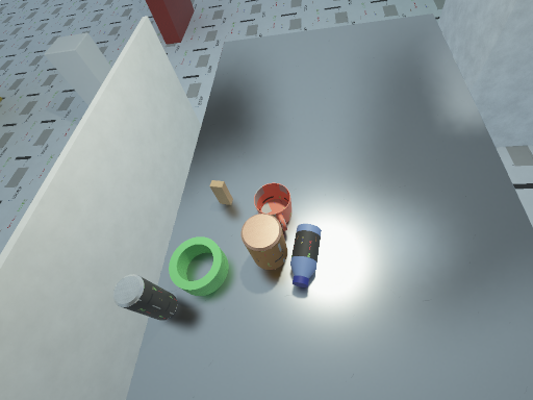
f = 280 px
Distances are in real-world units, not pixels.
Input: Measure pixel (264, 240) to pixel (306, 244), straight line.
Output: 9.3 cm
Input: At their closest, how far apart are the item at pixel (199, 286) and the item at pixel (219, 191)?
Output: 10.8 cm
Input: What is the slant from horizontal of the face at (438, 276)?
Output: 0 deg
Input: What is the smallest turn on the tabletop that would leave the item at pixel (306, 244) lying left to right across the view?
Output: 77 deg
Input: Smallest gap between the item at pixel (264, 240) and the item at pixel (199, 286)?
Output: 5.5 cm
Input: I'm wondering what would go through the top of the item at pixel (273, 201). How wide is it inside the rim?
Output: 7.5 cm
